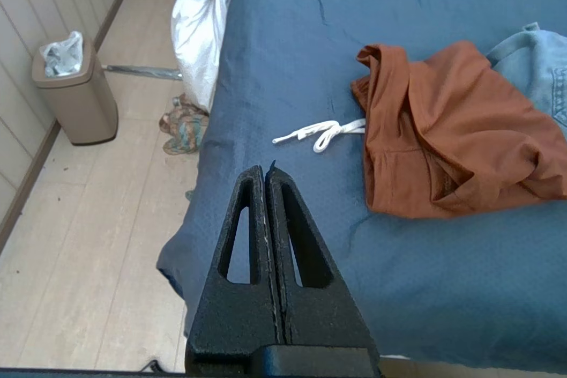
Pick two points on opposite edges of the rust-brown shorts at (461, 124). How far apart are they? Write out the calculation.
Actual size ≈ 24.8 cm
Endpoints: (365, 137), (545, 114)
Size in pixels = √((545 - 365)² + (137 - 114)²) = 181 px
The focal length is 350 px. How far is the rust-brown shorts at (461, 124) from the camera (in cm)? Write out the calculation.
Depth = focal length × actual size / size in pixels = 350 × 24.8 / 181 = 48.0 cm
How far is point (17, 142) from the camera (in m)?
1.130
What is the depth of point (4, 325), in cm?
99.1
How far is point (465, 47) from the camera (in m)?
0.526
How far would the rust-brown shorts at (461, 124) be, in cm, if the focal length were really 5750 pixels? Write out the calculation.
Depth = focal length × actual size / size in pixels = 5750 × 24.8 / 181 = 787.8 cm
